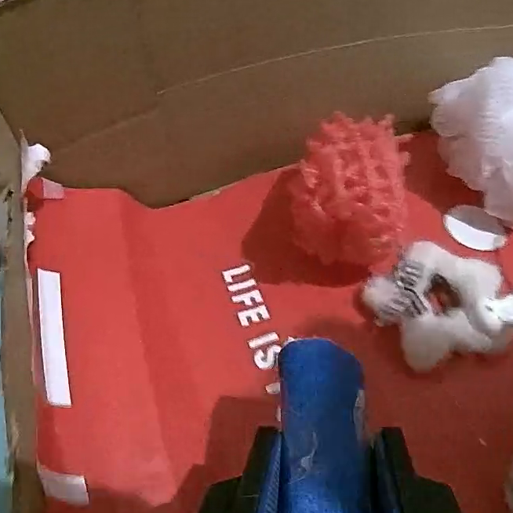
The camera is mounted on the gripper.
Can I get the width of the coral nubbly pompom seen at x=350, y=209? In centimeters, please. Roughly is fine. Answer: about 4 cm
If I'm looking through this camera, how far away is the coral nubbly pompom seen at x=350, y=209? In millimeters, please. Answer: about 175 mm
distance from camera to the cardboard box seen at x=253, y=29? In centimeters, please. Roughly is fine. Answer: about 18 cm
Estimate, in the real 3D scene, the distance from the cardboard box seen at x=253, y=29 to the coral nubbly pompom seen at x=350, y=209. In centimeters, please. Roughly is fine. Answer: about 9 cm
